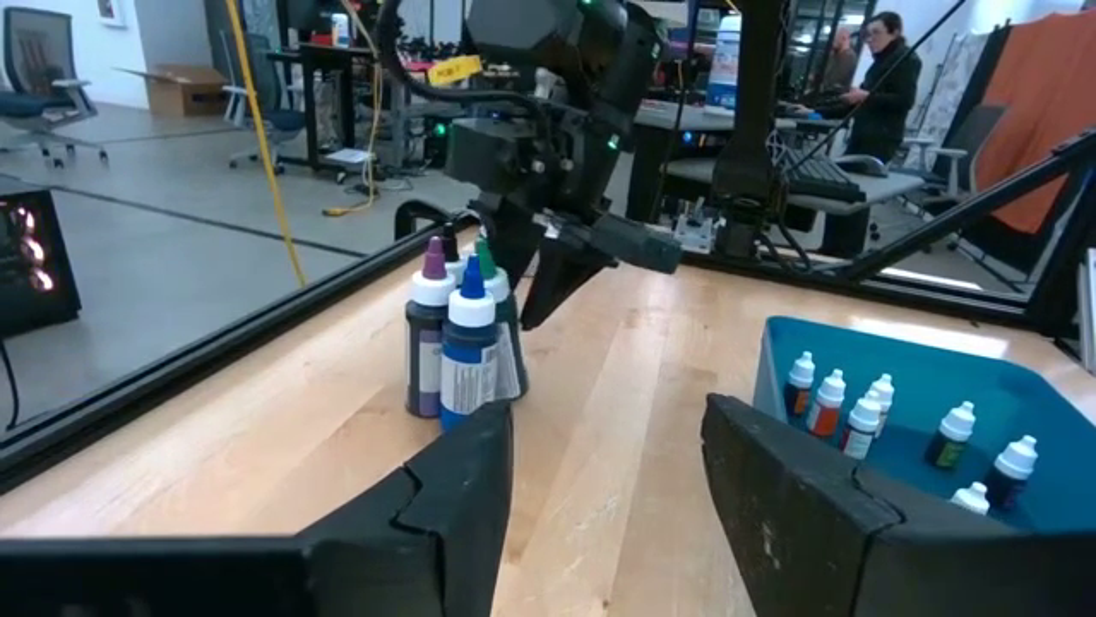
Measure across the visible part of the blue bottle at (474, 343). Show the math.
Physical span ≈ 3.1 cm
Edge pixels: (442, 343), (495, 344)
Apparent span = √((495 − 442)² + (344 − 343)²) = 53 px
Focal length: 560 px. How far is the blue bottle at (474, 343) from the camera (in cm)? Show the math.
Distance = focal length × physical span ÷ apparent span = 560 × 3.1 ÷ 53 = 32.8 cm
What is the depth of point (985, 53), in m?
3.56
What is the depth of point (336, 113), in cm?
368.1
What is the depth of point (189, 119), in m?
5.06
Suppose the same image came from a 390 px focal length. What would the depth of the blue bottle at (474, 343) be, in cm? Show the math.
Distance = focal length × physical span ÷ apparent span = 390 × 3.1 ÷ 53 = 22.8 cm
